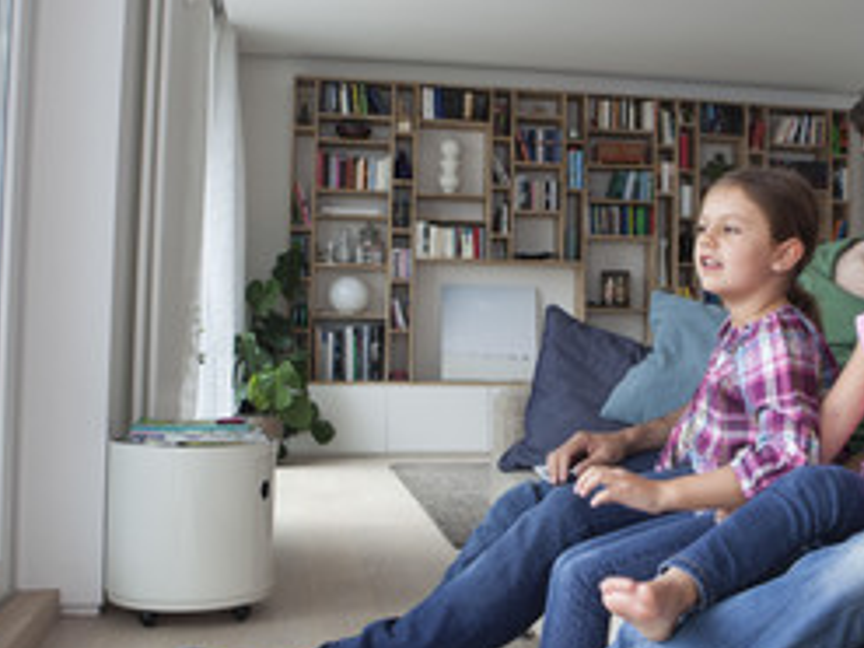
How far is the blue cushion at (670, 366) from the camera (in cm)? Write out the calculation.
Endpoints: (685, 295), (628, 426)
True size ≈ 32.7 cm
Apparent size = √((685 − 628)² + (426 − 295)²) = 143 px
Focal length ≈ 1200 px
Distance = focal length × true size ÷ apparent size = 1200 × 32.7 ÷ 143 = 274.4 cm
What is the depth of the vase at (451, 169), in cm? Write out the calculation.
Endpoints: (451, 137), (449, 194)
True size ≈ 38.0 cm
Apparent size = √((451 − 449)² + (194 − 137)²) = 57 px
Distance = focal length × true size ÷ apparent size = 1200 × 38.0 ÷ 57 = 800.0 cm
